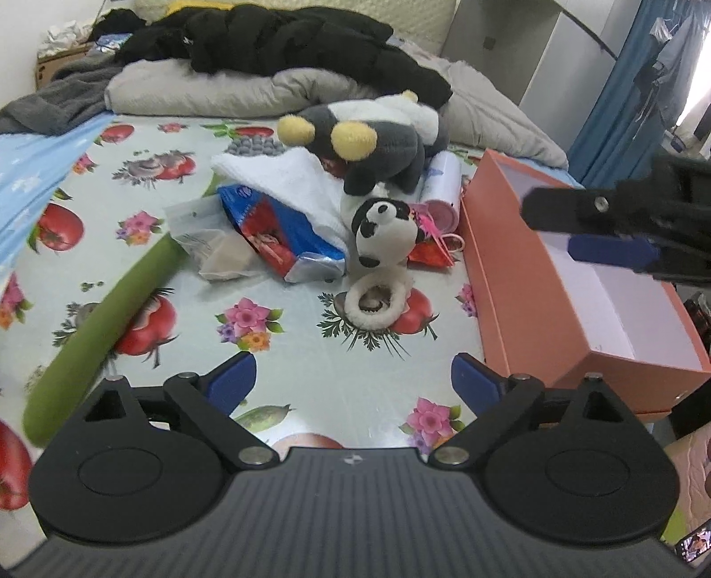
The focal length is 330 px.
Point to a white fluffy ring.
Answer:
(377, 303)

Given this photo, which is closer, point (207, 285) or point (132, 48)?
point (207, 285)

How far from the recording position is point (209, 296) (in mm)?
287

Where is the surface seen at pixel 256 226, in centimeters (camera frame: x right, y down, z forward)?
(-10.2, -5.5, 33.1)

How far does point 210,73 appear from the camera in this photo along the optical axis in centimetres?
55.9

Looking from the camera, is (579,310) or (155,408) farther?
(579,310)

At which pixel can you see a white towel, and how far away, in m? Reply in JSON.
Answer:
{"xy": [293, 180], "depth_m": 0.316}

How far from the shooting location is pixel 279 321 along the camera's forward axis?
0.949ft

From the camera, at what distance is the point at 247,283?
1.016 ft

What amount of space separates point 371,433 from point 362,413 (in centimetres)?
1.9

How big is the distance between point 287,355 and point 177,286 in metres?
0.126

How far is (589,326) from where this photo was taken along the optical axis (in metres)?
0.392

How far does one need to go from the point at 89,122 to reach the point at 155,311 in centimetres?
51.7

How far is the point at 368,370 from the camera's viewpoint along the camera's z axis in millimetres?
278

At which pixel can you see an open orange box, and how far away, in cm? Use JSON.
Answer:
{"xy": [556, 285], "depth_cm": 23.0}

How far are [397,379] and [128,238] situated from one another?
1.033 feet

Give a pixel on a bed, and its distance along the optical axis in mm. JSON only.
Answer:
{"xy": [307, 383], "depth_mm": 256}

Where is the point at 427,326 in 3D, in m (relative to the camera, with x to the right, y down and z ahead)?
(0.073, 0.047, 0.329)

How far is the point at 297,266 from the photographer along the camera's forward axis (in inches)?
12.14

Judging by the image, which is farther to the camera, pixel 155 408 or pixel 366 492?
pixel 155 408

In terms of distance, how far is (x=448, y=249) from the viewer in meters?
0.436

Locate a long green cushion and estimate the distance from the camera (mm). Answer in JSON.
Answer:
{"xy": [102, 329], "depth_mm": 207}
